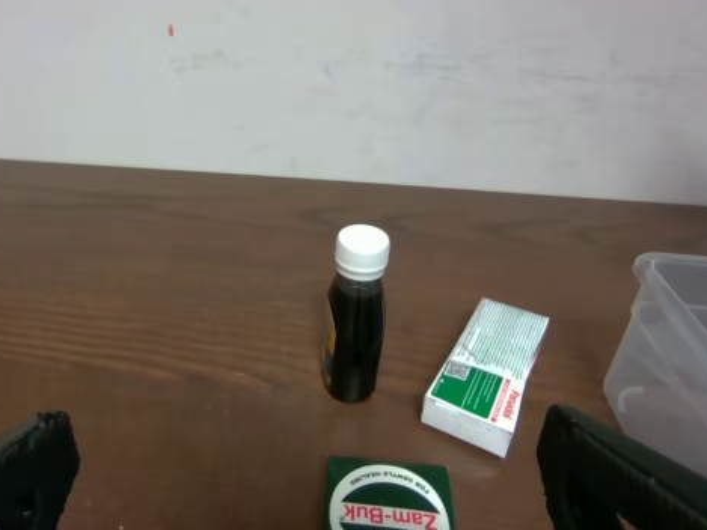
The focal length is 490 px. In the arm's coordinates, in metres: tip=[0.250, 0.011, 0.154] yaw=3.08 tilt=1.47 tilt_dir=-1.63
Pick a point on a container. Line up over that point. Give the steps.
Container: pixel (689, 381)
Where the gripper would land: below the image
Offset right in the image ≈ 0.216 m
Offset up in the image ≈ 0.125 m
Image right, in the arm's axes = (cos(yaw), sin(yaw)) = (cos(3.08), sin(3.08)) = (-0.998, 0.062)
Image up, in the arm's axes = (-sin(yaw), cos(yaw)) = (-0.062, -0.998)
Move = offset right * image right + offset up * image up = 0.216 * (-0.998, 0.062) + 0.125 * (-0.062, -0.998) = (-0.223, -0.111) m
Target = tip + move = (0.250, 0.011) + (-0.223, -0.111) = (0.027, -0.100) m
Length of the move = sqrt((-0.223)^2 + (-0.111)^2) = 0.249 m
Already lined up (within 0.02 m)? 0.249 >= 0.02, so no
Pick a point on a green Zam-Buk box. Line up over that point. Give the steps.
Green Zam-Buk box: pixel (385, 494)
Where the gripper would land: below the image
Offset right in the image ≈ 0.050 m
Offset up in the image ≈ 0.077 m
Image right, in the arm's axes = (cos(yaw), sin(yaw)) = (cos(3.08), sin(3.08)) = (-0.998, 0.062)
Image up, in the arm's axes = (-sin(yaw), cos(yaw)) = (-0.062, -0.998)
Move = offset right * image right + offset up * image up = 0.050 * (-0.998, 0.062) + 0.077 * (-0.062, -0.998) = (-0.055, -0.074) m
Target = tip + move = (0.250, 0.011) + (-0.055, -0.074) = (0.195, -0.063) m
Length of the move = sqrt((-0.055)^2 + (-0.074)^2) = 0.092 m
Already lined up (within 0.02 m)? 0.092 >= 0.02, so no
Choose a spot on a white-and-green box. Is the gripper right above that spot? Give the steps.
White-and-green box: pixel (475, 395)
Where the gripper would land: below the image
Offset right in the image ≈ 0.113 m
Offset up in the image ≈ 0.139 m
Image right, in the arm's axes = (cos(yaw), sin(yaw)) = (cos(3.08), sin(3.08)) = (-0.998, 0.062)
Image up, in the arm's axes = (-sin(yaw), cos(yaw)) = (-0.062, -0.998)
Move = offset right * image right + offset up * image up = 0.113 * (-0.998, 0.062) + 0.139 * (-0.062, -0.998) = (-0.121, -0.132) m
Target = tip + move = (0.250, 0.011) + (-0.121, -0.132) = (0.129, -0.121) m
Length of the move = sqrt((-0.121)^2 + (-0.132)^2) = 0.179 m
Lined up (within 0.02 m)? 0.179 >= 0.02, so no
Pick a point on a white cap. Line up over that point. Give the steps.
White cap: pixel (361, 241)
Where the gripper would land: below the image
Offset right in the image ≈ 0.038 m
Offset up in the image ≈ 0.169 m
Image right, in the arm's axes = (cos(yaw), sin(yaw)) = (cos(3.08), sin(3.08)) = (-0.998, 0.062)
Image up, in the arm's axes = (-sin(yaw), cos(yaw)) = (-0.062, -0.998)
Move = offset right * image right + offset up * image up = 0.038 * (-0.998, 0.062) + 0.169 * (-0.062, -0.998) = (-0.048, -0.166) m
Target = tip + move = (0.250, 0.011) + (-0.048, -0.166) = (0.202, -0.155) m
Length of the move = sqrt((-0.048)^2 + (-0.166)^2) = 0.173 m
Already lined up (within 0.02 m)? 0.173 >= 0.02, so no
